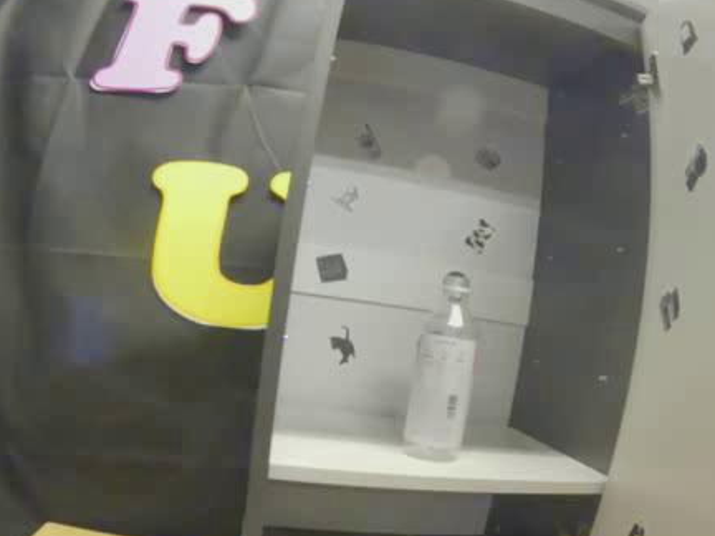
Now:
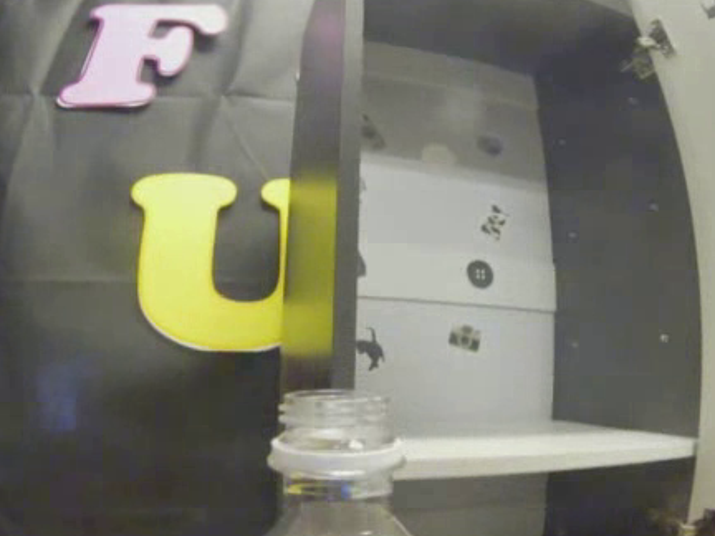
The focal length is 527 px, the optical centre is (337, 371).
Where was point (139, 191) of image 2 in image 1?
[159, 176]
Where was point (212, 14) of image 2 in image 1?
[242, 1]
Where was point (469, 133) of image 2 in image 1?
[468, 144]
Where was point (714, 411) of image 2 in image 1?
[620, 459]
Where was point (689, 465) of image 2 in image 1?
[595, 502]
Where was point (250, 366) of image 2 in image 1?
[244, 342]
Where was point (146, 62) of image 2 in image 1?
[175, 48]
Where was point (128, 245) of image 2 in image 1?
[147, 225]
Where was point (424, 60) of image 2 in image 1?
[435, 68]
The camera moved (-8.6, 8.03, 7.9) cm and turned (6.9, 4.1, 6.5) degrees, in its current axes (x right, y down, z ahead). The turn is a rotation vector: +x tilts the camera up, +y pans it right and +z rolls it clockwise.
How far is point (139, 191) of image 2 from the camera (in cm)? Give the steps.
Match in image 1: (159, 176)
Lens distortion: too large to triangulate
Estimated depth: about 74.5 cm
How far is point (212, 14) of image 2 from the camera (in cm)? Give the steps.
Match in image 1: (242, 1)
Lens distortion: too large to triangulate
Estimated depth: about 80.8 cm
